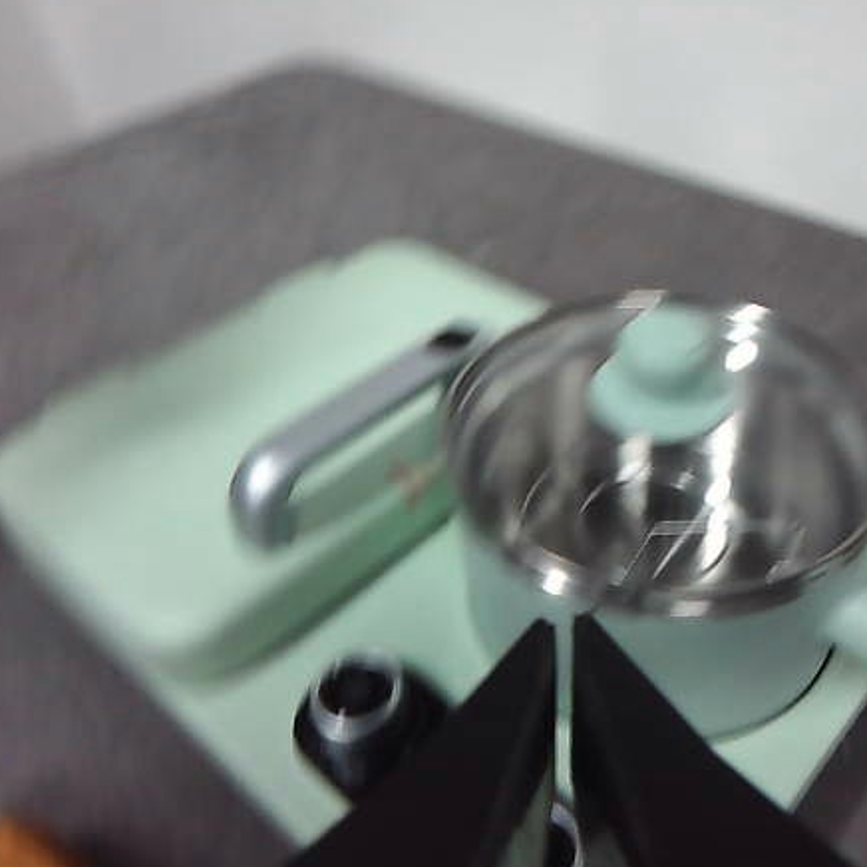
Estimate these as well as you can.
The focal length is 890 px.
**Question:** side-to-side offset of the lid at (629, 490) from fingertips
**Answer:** 0.030 m right

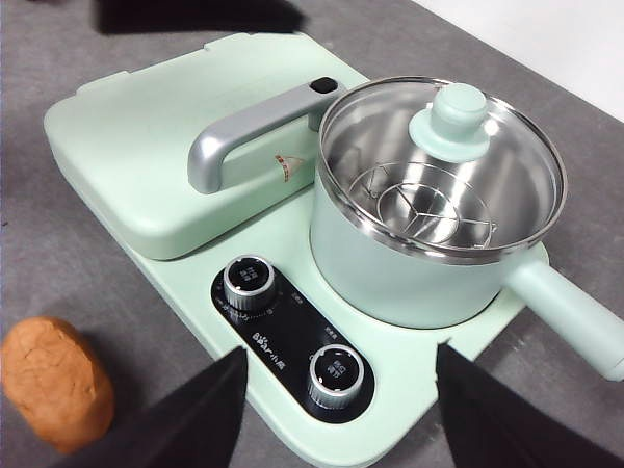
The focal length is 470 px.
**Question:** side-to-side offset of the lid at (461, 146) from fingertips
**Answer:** 0.070 m right

